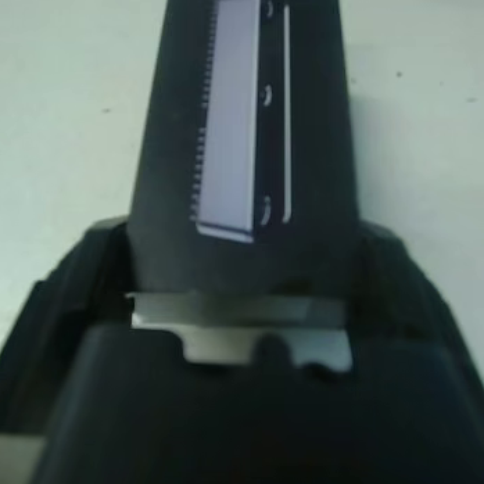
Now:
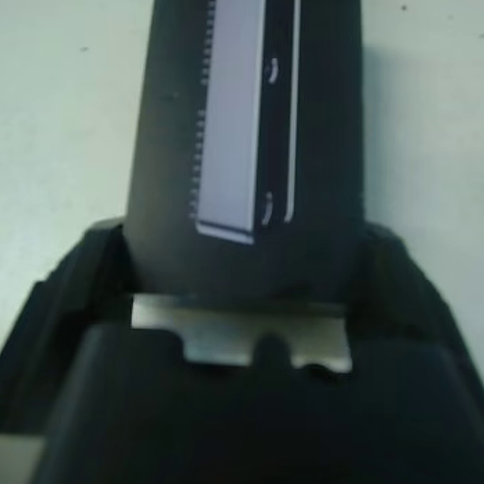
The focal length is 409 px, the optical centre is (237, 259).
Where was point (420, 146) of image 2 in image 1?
[412, 183]
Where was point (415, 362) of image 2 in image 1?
on the gripper
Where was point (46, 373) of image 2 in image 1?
on the gripper
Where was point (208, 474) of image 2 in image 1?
on the gripper
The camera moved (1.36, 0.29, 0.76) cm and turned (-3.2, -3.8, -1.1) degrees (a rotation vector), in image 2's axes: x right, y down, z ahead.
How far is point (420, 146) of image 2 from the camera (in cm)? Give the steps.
Same point in image 1: (412, 183)
Lens distortion: small
Corrected for the turn = (412, 183) rotated by (3.2, 3.8, 1.1) degrees = (449, 160)
Shift in x = 449 − 420 = 29 px
Pixels from centre = 449 − 237 = 212 px
Depth = (focal length × move right − pixels from centre × move ahead) / shift = (409 × 1.36 − 212 × 0.76) / 29 = (556.24 − 161.12) / 29 = 395.12 / 29 = 13.6 cm
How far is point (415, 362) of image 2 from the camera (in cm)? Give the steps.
Same point in image 1: it moves with the camera, so can't triangulate
Depth ≈ 5.6 cm
